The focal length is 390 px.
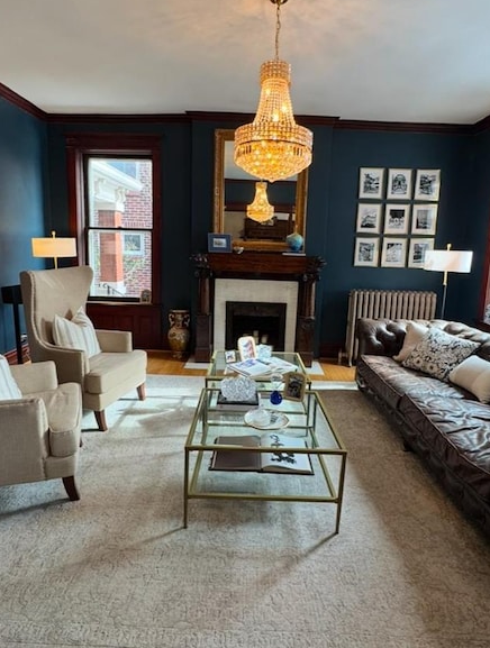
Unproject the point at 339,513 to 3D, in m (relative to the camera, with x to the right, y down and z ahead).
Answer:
(0.46, 0.91, 1.96)

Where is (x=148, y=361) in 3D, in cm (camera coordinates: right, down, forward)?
(-110, 41, 456)

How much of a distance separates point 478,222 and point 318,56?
8.69 feet

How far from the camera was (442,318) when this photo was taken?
4.73 m

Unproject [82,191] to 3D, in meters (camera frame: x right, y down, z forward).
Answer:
(-1.97, -1.62, 4.70)

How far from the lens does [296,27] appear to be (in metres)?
2.47

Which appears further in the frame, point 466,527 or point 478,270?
point 478,270

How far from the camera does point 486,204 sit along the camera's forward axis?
4162mm

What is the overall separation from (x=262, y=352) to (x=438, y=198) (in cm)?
301

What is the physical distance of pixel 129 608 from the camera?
1.55 metres

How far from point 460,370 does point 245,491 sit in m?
1.84

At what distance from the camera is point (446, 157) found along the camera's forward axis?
4.47 m

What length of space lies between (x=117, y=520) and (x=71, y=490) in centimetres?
32

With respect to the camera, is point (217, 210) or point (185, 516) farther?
point (217, 210)

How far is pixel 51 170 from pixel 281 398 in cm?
400

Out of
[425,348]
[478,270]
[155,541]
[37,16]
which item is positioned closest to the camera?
[155,541]

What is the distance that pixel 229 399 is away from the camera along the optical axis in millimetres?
2510

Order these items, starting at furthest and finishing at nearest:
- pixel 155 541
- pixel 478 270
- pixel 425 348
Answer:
pixel 478 270
pixel 425 348
pixel 155 541

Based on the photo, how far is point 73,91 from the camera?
3.71 metres

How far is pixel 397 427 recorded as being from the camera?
288 cm

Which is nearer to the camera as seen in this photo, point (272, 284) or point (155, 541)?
point (155, 541)

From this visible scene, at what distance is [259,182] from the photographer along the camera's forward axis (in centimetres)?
432

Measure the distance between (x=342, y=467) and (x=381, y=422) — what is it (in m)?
1.49
